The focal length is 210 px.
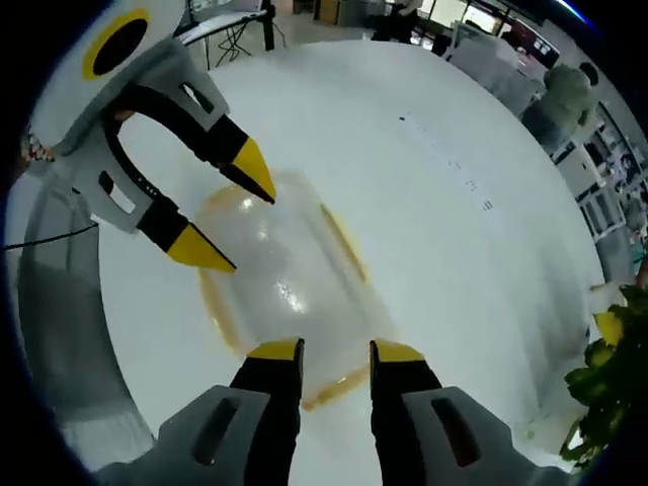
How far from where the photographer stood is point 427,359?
7.59 inches

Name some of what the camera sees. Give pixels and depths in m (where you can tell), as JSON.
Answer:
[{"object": "container", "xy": [289, 268], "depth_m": 0.217}, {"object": "yellow latch", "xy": [343, 243], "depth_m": 0.230}, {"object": "plant", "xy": [608, 384]}]

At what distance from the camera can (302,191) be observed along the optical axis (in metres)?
0.25

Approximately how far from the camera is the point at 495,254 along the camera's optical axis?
0.24 meters

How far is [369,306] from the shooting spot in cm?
21.0

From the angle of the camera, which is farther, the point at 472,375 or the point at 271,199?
the point at 472,375

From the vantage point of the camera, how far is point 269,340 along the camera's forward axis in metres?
0.19

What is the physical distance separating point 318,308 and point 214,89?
20.0 centimetres

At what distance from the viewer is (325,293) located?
0.21m

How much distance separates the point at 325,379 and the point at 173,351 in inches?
6.84

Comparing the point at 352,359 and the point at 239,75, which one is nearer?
the point at 352,359

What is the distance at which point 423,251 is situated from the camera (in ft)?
0.77

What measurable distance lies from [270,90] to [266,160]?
207 millimetres

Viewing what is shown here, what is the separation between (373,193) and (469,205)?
152 millimetres

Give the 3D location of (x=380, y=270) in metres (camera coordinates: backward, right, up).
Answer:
(-0.223, 0.050, -0.025)

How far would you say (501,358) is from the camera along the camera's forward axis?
0.19 metres

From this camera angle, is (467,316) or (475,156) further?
(475,156)

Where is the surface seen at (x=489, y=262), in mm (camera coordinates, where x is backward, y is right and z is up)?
(-237, 216, -22)
